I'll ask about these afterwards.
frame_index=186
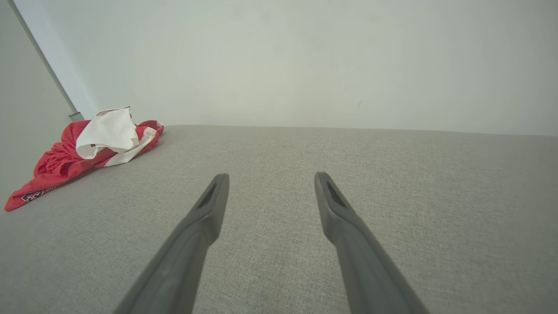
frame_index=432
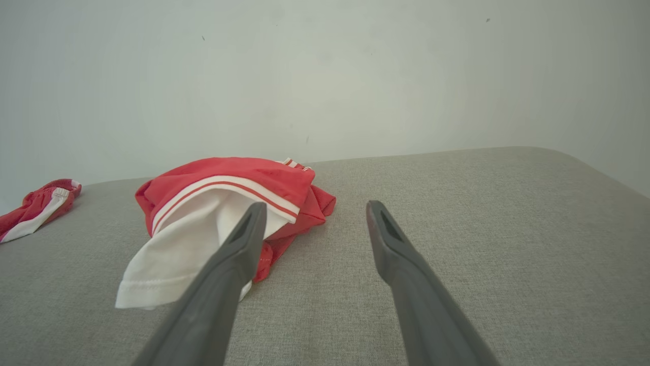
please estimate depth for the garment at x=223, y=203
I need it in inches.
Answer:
7.6 inches.
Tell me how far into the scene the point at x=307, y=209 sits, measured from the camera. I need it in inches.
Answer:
9.7 inches.
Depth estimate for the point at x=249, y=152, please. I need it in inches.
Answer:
25.4 inches.
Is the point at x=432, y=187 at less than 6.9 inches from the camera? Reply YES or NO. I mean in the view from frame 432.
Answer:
NO.
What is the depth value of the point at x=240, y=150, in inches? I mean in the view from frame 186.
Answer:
14.5 inches.
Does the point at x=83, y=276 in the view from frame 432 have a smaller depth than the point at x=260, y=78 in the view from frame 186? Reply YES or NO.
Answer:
YES.
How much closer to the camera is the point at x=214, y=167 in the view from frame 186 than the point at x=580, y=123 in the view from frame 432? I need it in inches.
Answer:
7.3 inches.
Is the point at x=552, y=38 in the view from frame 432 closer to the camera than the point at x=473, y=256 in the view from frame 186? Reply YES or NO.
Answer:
NO.
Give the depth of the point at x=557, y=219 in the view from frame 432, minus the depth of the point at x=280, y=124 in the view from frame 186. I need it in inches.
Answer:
-15.2 inches.
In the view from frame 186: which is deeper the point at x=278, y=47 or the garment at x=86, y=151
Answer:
The point at x=278, y=47.
